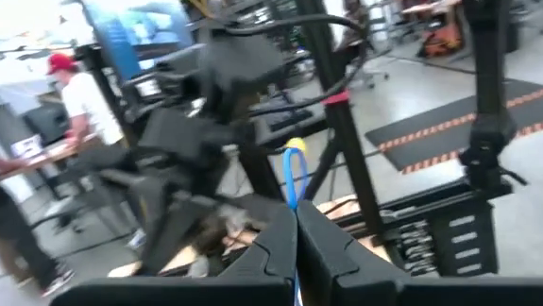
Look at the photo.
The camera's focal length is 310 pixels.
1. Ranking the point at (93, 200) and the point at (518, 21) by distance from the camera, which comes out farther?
The point at (518, 21).
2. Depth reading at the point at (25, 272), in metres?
I'd say 2.62 m.
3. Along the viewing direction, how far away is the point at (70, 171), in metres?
It's roughly 3.25 m from the lens.
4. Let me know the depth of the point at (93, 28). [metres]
That's 0.83 m.
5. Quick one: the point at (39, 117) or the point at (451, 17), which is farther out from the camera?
I'd go with the point at (451, 17).
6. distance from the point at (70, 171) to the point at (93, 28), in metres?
They're about 3.00 m apart.
